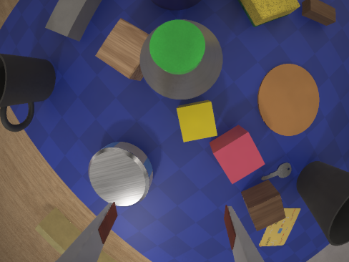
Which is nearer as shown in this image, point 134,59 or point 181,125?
point 134,59

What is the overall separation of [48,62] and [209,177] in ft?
0.954

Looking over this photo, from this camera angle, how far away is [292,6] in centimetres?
17.0

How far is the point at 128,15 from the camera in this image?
22.3 cm

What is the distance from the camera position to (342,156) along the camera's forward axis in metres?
0.236

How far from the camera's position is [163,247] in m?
0.293

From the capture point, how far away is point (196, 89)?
0.444 ft

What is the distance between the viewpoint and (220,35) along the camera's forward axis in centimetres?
22.0

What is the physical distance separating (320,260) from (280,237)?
1.048 feet

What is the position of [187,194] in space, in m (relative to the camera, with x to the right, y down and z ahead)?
(0.017, 0.091, 0.267)

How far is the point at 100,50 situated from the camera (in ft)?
0.616

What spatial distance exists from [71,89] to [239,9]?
0.253 m

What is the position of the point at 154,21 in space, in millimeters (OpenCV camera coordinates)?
(-27, -140, 223)

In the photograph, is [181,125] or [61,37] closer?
[181,125]

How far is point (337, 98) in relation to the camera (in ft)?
0.721

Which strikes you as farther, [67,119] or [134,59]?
[67,119]

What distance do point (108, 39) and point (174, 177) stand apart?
0.630 feet
